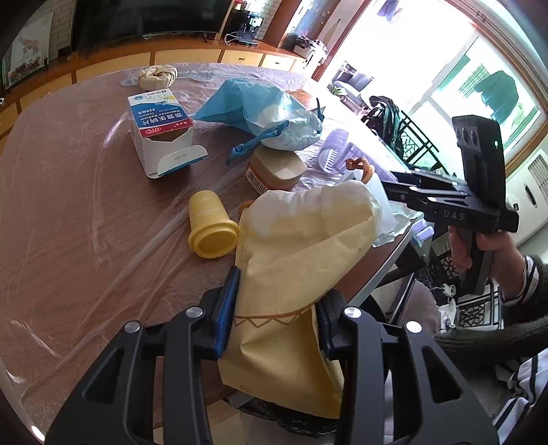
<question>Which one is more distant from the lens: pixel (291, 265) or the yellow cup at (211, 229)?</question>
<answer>The yellow cup at (211, 229)</answer>
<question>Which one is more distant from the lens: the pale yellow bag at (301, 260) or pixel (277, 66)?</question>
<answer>Pixel (277, 66)</answer>
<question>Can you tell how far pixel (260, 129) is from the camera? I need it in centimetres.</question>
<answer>15.4 cm</answer>
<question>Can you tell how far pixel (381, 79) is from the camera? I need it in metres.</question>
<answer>2.285 m</answer>
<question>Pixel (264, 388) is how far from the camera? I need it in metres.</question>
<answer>0.073 m</answer>
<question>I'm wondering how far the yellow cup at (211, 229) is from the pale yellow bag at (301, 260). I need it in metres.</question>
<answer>0.070 m</answer>
